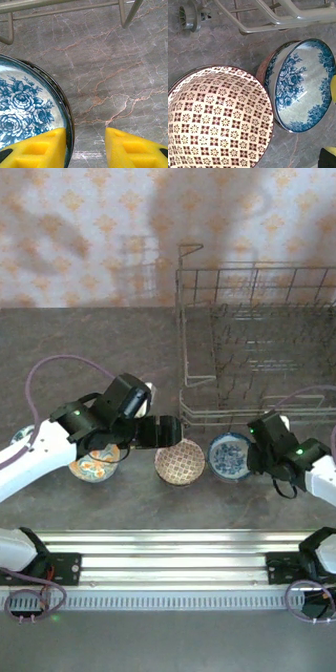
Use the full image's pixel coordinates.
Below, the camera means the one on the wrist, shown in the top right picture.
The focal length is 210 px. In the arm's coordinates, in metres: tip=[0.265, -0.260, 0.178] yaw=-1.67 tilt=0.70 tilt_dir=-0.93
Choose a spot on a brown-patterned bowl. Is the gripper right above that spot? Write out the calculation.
Brown-patterned bowl: pixel (214, 126)
Going straight down, the gripper lands at: (168, 119)
Gap right in the picture: about 0.059 m
Gap up in the picture: about -0.017 m
Picture right, in the arm's axes = (cos(yaw), sin(yaw)) = (cos(-1.67), sin(-1.67)) = (-0.099, -0.995)
Picture up, in the arm's axes = (-sin(yaw), cos(yaw)) = (0.995, -0.099)
Move = gap right * picture right + gap up * picture up = 0.059 * (-0.099, -0.995) + (-0.017) * (0.995, -0.099) = (-0.023, -0.057) m
Goal = tip + move = (0.265, -0.260) + (-0.023, -0.057) = (0.242, -0.317) m
Distance to move = sqrt((-0.023)^2 + (-0.057)^2) = 0.061 m
Lined up (within 0.02 m)? 0.061 >= 0.02, so no
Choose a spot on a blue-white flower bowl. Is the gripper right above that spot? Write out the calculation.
Blue-white flower bowl: pixel (303, 84)
Going straight down, the gripper lands at: (168, 119)
Gap right in the picture: about 0.192 m
Gap up in the picture: about 0.029 m
Picture right, in the arm's axes = (cos(yaw), sin(yaw)) = (cos(-1.67), sin(-1.67)) = (-0.099, -0.995)
Picture up, in the arm's axes = (-sin(yaw), cos(yaw)) = (0.995, -0.099)
Move = gap right * picture right + gap up * picture up = 0.192 * (-0.099, -0.995) + 0.029 * (0.995, -0.099) = (0.010, -0.194) m
Goal = tip + move = (0.265, -0.260) + (0.010, -0.194) = (0.275, -0.454) m
Distance to move = sqrt(0.010^2 + (-0.194)^2) = 0.194 m
Lined up (within 0.02 m)? 0.194 >= 0.02, so no
